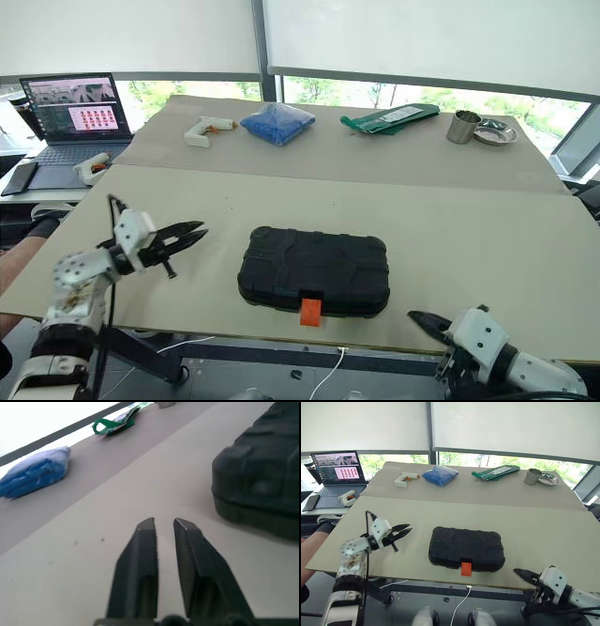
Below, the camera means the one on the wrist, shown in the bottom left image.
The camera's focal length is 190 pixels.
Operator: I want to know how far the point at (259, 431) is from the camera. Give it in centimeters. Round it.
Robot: 16 cm
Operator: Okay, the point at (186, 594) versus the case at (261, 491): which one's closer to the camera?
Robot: the point at (186, 594)
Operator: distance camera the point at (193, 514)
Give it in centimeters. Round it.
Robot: 18 cm
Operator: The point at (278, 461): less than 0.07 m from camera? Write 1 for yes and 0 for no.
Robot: 0
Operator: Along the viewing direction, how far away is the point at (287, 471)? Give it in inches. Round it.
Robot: 5 in
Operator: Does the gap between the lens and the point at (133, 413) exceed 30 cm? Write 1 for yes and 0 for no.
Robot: 1
